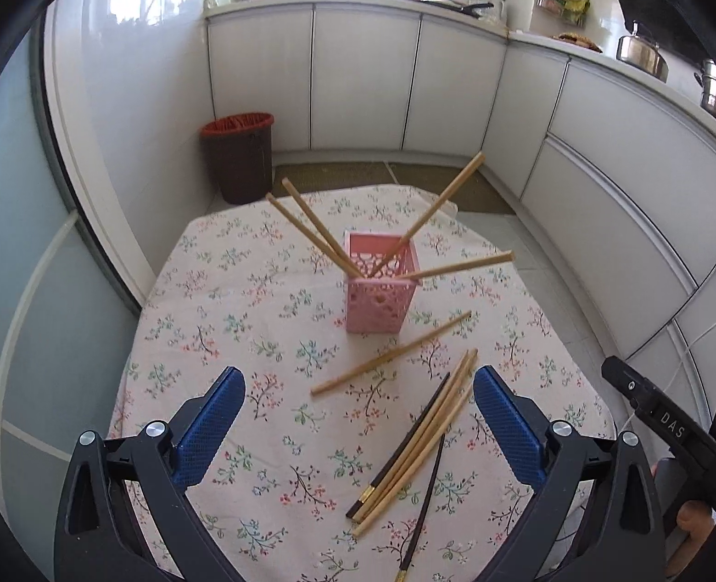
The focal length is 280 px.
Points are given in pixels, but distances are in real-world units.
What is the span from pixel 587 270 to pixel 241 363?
0.934 metres

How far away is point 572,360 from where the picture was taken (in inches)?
12.83

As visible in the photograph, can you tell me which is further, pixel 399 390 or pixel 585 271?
pixel 585 271

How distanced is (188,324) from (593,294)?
1001mm

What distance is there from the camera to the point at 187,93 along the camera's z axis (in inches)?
23.90

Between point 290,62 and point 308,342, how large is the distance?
3.350 ft

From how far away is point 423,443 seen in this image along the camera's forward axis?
0.842 ft

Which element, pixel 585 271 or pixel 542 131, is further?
pixel 542 131

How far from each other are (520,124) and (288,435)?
48.10 inches

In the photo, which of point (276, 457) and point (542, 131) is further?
point (542, 131)

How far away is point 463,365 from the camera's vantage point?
319 mm

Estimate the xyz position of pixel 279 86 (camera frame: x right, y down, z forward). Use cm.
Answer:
(-29.9, -77.5, 84.1)

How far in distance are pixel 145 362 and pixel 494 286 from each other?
51.4 cm

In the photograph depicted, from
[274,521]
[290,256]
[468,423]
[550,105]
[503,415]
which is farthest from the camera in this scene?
[550,105]

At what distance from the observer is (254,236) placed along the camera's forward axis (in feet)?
1.451

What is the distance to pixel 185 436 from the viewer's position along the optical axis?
6.3cm

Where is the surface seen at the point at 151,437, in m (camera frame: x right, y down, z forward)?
(-0.059, 0.041, 0.056)

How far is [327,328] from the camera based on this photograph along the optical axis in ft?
1.130

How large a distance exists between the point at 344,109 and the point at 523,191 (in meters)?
0.781

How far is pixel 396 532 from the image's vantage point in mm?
195

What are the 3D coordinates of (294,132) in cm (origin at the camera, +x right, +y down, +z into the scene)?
(-26.0, -64.9, 101.4)

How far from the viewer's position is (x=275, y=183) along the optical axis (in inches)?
40.90

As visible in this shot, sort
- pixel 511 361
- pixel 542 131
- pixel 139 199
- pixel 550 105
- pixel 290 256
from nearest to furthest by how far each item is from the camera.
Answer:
pixel 511 361 → pixel 290 256 → pixel 139 199 → pixel 550 105 → pixel 542 131
